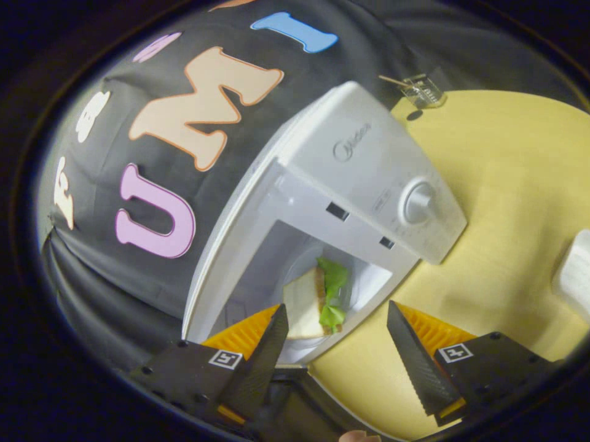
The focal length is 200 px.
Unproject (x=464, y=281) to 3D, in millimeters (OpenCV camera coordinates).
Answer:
(213, 90, 169)

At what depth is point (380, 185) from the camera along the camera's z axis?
0.434 ft

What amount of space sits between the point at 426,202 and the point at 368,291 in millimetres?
176

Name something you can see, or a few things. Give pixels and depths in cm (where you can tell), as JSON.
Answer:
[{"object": "small clear container", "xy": [423, 89]}, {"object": "white ribbed dish", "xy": [587, 273]}, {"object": "open microwave", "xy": [332, 202]}, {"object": "counter", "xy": [511, 184]}, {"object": "microwave oven", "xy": [363, 178], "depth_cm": 12.7}, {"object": "sandwich", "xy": [311, 298], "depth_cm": 28.0}]

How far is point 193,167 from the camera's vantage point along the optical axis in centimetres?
45.6

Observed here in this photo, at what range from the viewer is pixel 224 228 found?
15.0 cm

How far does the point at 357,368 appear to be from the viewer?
0.220 m

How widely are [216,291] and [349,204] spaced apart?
0.498 feet

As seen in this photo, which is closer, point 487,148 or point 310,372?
point 487,148

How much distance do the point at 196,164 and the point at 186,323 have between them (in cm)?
42.8

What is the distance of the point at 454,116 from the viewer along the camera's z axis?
0.293 metres

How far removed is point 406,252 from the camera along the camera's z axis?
21.7cm

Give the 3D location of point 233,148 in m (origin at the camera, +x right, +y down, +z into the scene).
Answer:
(-0.165, -0.207, 0.460)

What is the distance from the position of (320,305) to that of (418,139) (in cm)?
46.8

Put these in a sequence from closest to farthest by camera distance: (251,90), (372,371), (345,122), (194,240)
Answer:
(345,122), (372,371), (251,90), (194,240)

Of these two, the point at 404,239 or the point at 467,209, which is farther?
the point at 467,209

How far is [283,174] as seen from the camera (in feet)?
0.462

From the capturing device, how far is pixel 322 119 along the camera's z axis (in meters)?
0.105
